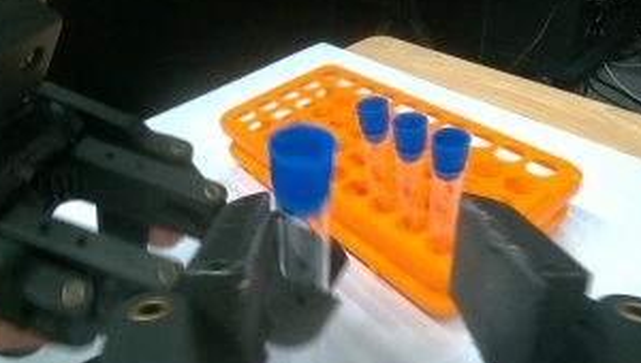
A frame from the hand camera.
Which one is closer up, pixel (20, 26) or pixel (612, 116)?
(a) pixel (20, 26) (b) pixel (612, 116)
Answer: a
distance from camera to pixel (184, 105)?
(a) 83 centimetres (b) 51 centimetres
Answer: b
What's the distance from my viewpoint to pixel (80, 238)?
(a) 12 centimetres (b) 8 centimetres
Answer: a
